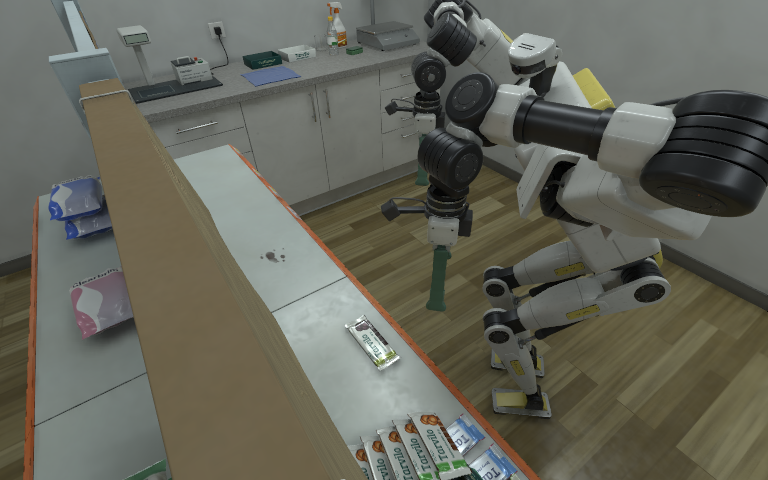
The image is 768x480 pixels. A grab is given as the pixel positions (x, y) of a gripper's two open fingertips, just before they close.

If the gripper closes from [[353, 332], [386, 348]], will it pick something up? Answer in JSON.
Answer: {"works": false, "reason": "too_narrow"}

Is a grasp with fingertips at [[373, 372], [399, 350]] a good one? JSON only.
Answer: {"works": false, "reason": "off_balance"}

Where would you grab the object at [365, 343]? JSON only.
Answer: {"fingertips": [[356, 351], [385, 334]]}

